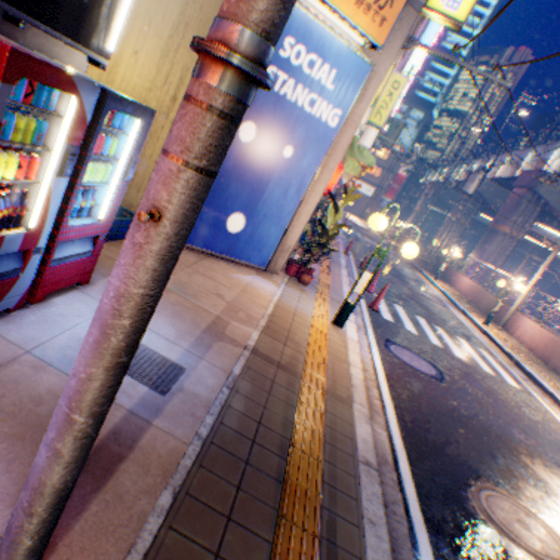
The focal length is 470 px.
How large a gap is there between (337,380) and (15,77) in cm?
518

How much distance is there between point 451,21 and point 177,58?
19.3 feet

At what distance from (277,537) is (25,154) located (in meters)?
3.29

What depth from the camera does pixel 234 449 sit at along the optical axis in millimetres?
3835

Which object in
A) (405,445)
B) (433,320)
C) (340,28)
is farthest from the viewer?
(433,320)

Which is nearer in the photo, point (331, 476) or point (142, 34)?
point (331, 476)

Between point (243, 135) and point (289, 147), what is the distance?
3.44ft

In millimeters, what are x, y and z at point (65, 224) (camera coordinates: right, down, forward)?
(-1944, -498, 4093)

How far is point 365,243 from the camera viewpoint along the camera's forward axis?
3651 centimetres

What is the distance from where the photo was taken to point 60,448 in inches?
70.0

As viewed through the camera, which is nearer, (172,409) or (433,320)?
(172,409)

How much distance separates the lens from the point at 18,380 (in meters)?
3.22

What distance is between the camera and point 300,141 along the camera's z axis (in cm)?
918

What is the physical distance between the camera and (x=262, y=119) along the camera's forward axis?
27.9 feet

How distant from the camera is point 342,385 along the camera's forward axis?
645 centimetres

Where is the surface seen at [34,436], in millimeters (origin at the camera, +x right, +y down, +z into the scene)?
(-1583, 1010, 2822)

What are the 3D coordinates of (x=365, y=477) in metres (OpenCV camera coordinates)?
(0.78, 1.87, 4.52)

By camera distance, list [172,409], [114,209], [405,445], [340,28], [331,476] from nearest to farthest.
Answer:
[172,409] → [331,476] → [114,209] → [405,445] → [340,28]

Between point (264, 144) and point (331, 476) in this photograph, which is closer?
point (331, 476)

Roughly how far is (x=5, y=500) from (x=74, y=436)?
1022 mm

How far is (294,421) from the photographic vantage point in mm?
4816

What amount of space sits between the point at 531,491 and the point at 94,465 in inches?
254

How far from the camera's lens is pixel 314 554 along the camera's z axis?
125 inches
